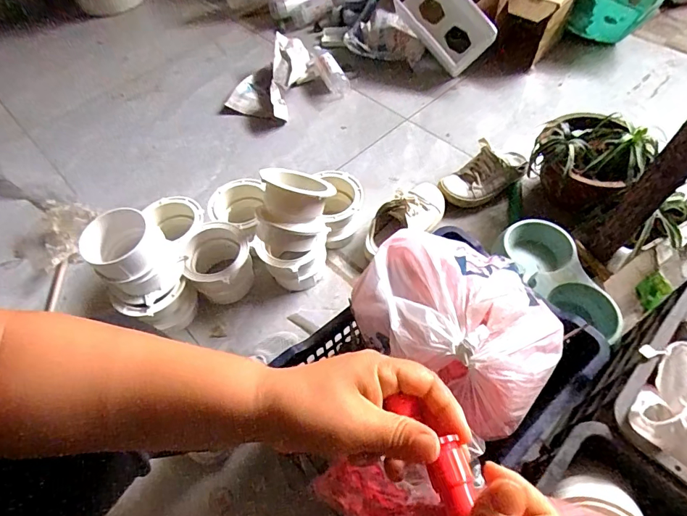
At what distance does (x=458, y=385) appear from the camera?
480 millimetres

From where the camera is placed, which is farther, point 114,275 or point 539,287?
point 539,287

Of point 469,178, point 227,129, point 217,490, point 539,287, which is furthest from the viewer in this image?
point 227,129

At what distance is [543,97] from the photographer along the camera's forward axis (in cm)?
128.6

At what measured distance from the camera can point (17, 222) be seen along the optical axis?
103.5 centimetres

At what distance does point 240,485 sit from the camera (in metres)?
0.714

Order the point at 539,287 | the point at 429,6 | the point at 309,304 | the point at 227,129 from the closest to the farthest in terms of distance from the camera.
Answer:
the point at 539,287 → the point at 309,304 → the point at 227,129 → the point at 429,6

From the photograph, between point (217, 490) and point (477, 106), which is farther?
point (477, 106)

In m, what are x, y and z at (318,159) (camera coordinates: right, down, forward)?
(-0.068, -0.269, 1.152)

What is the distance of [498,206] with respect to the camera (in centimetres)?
102.7

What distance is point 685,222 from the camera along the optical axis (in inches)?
34.08

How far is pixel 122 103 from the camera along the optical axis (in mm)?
1264

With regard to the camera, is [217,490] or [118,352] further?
[217,490]

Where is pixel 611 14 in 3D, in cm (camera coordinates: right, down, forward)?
(85.6, -77.7, 135.3)

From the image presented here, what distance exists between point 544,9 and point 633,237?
821mm

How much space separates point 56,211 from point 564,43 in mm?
1599

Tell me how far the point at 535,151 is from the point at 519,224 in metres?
0.191

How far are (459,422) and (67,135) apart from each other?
1370mm

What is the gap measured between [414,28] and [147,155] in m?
0.942

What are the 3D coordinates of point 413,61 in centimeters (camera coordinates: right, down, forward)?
(23.1, -65.0, 139.8)

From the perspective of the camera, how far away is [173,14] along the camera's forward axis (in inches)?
53.21

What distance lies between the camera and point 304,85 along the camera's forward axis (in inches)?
52.14

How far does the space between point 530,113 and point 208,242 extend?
3.266 ft
